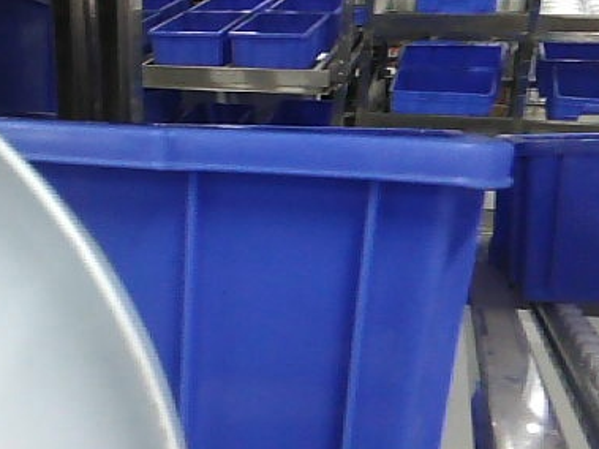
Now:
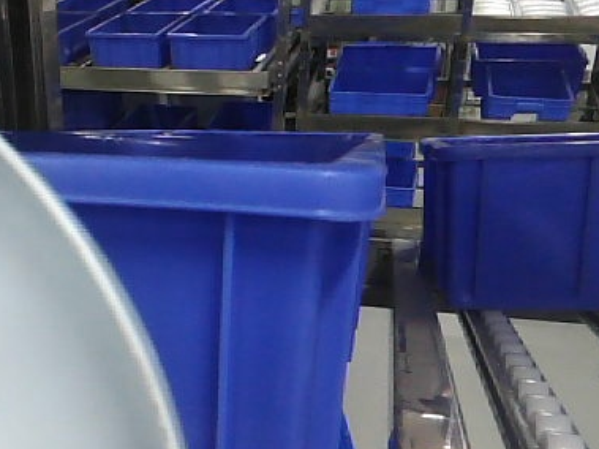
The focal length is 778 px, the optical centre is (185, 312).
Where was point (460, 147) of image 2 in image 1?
[537, 143]
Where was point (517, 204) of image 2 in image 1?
[595, 199]
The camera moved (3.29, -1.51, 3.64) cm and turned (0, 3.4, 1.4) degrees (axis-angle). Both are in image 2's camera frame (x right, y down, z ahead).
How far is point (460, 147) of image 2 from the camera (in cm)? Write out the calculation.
Match in image 1: (537, 143)
Lens distortion: small
Corrected for the turn = (537, 143) rotated by (0, -3.4, -1.4) degrees = (479, 139)
Parallax in x = 479 - 460 = 19 px
Pixels from centre = 479 - 185 = 294 px
Depth = (focal length × move right - pixels from centre × move ahead) / parallax = (778 × 3.29 - 294 × 3.64) / 19 = (2559.62 - 1070.16) / 19 = 1489.46 / 19 = 78.4 cm
